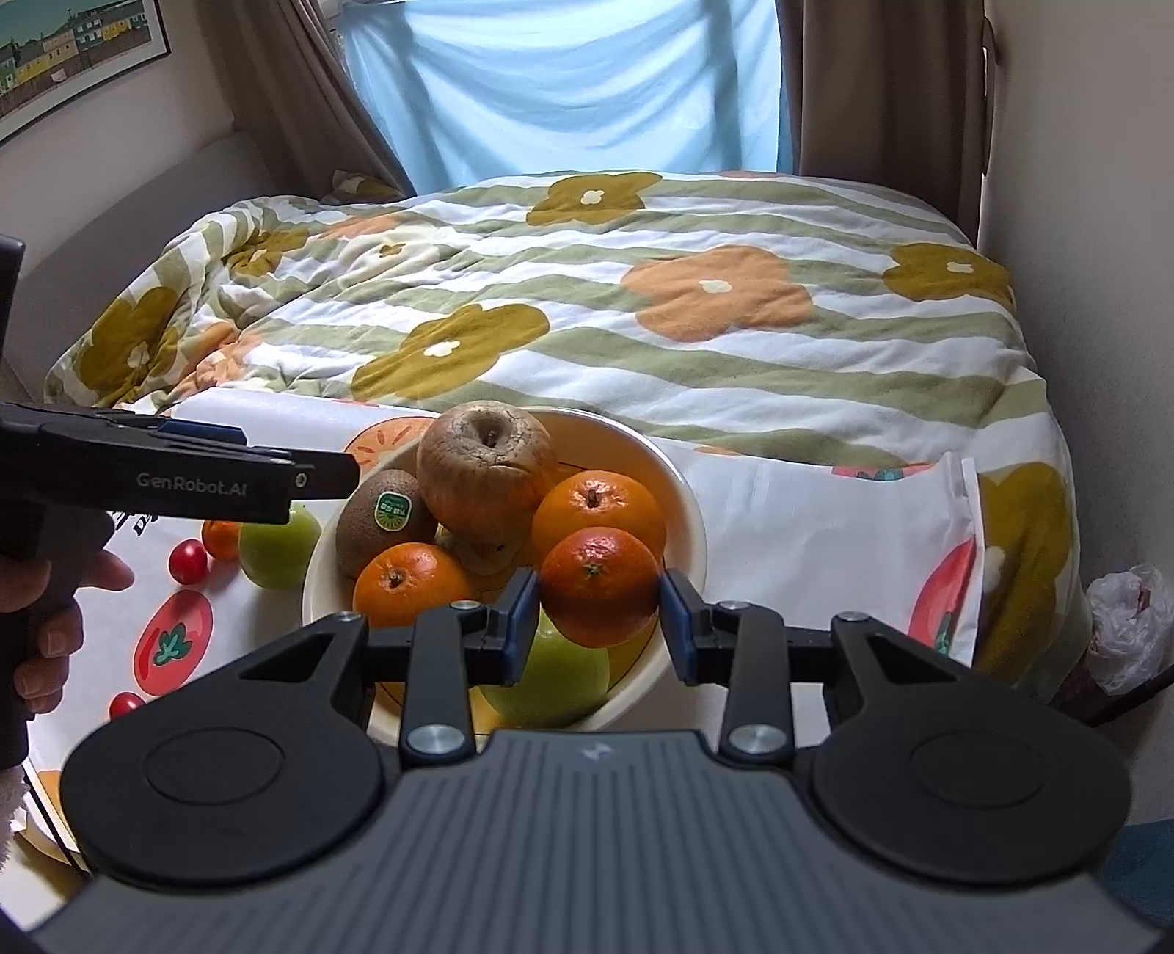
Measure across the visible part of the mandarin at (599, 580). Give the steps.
Real span ≈ 3.3 cm
Opposite edges: (589, 648), (607, 527)
Apparent span = sqrt((607 - 589)^2 + (648 - 527)^2) = 122 px
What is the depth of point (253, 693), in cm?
5.6
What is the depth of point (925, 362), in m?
0.575
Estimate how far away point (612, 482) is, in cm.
24.1
